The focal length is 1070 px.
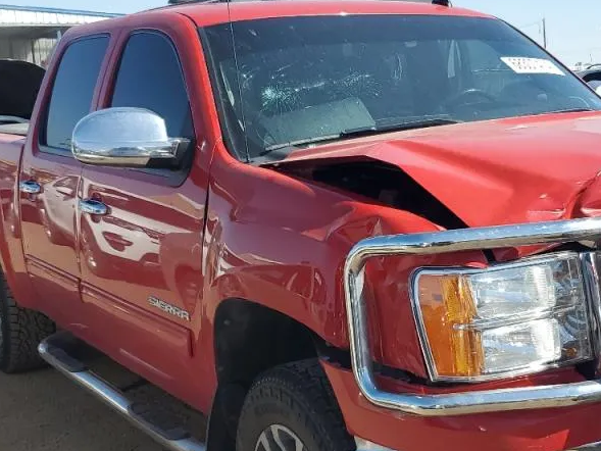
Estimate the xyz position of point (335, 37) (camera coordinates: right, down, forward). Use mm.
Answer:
(132, -690, 4003)

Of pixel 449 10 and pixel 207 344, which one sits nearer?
pixel 207 344

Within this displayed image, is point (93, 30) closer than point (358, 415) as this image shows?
No

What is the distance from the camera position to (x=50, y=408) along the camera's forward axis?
18.7ft

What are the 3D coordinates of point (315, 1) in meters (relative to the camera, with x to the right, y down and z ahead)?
(0.06, -0.87, 4.24)

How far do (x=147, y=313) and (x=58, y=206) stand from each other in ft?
3.56

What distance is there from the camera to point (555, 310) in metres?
2.45

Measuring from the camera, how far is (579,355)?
96.2 inches

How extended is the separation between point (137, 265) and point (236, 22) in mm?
960

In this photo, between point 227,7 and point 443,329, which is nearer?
point 443,329

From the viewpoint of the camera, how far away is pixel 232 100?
370cm

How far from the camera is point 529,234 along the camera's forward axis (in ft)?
7.54

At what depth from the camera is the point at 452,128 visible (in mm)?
3423

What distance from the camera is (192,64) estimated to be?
151 inches

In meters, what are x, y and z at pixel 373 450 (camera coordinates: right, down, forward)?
(0.18, 0.55, 2.57)

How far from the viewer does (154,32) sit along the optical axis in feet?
13.9

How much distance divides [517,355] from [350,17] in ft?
6.75

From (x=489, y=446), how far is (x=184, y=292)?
152 cm

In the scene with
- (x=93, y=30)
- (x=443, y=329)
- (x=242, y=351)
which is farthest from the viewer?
(x=93, y=30)

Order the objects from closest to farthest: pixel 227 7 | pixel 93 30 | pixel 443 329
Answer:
1. pixel 443 329
2. pixel 227 7
3. pixel 93 30

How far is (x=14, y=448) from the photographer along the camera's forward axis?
511cm

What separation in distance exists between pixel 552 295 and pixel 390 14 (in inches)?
81.1

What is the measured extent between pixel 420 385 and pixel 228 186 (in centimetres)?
113
